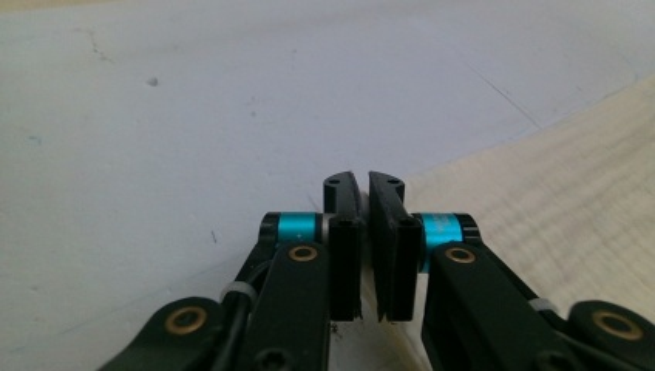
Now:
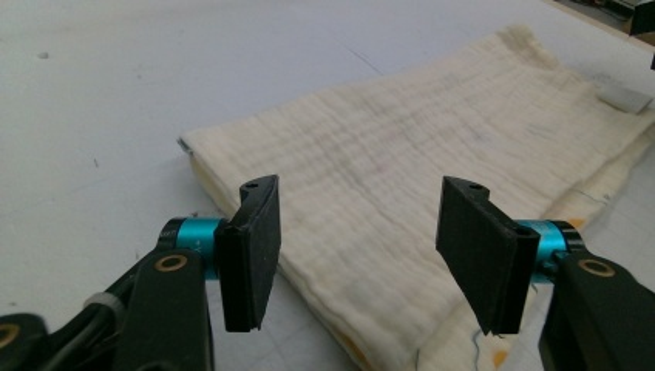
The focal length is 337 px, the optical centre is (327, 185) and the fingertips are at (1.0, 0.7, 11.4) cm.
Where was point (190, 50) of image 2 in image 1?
[306, 77]
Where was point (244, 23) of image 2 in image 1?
[362, 42]
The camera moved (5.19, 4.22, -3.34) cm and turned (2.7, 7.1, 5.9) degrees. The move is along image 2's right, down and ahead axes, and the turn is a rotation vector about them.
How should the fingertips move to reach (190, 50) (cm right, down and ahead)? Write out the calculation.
In image 1: (306, 77)
Lens distortion: small
Without the rotation = (306, 77) rotated by (-2.7, -7.1, -5.9) degrees = (254, 97)
Shift in x = 254 - 190 = 64 px
Pixels from centre = 254 - 327 = -73 px
Depth = (focal length * move right - pixels from centre * move ahead) / shift = (337 * 5.19 - (-73) * (-3.34)) / 64 = (1749.03 - 243.82) / 64 = 1505.21 / 64 = 23.5 cm
Right of the camera: about -9.7 cm
Down from the camera: about -9.6 cm
Offset = (right, down, depth) - fingertips = (-9.7, -9.6, 23.5) - (1.0, 0.7, 11.4) = (-10.7, -10.3, 12.1) cm
Between the fingers? no
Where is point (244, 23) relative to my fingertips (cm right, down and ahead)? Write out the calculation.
In image 1: (362, 42)
Lens distortion: small
Without the rotation = (362, 42) rotated by (-2.7, -7.1, -5.9) degrees = (306, 60)
Shift in x = 306 - 244 = 62 px
Pixels from centre = 306 - 327 = -21 px
Depth = (focal length * move right - pixels from centre * move ahead) / shift = (337 * 5.19 - (-21) * (-3.34)) / 62 = (1749.03 - 70.14) / 62 = 1678.89 / 62 = 27.1 cm
Right of the camera = (x - centre x) * depth / focal length = (244 - 327) * 27.1 / 337 = -6.7 cm
Down from the camera = (y - centre y) * depth / focal length = (23 - 185) * 27.1 / 337 = -13.0 cm
Offset = (right, down, depth) - fingertips = (-6.7, -13.0, 27.1) - (1.0, 0.7, 11.4) = (-7.7, -13.7, 15.7) cm
Between the fingers? no
